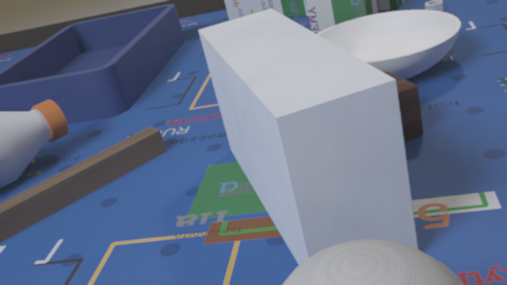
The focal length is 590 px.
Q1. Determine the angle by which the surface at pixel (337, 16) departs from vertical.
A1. 0°

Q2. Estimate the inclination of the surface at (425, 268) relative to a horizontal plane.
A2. 36°

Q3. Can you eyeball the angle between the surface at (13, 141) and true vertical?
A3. 12°

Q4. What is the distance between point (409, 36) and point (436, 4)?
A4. 100 mm

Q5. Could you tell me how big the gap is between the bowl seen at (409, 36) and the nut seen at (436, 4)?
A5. 86 mm

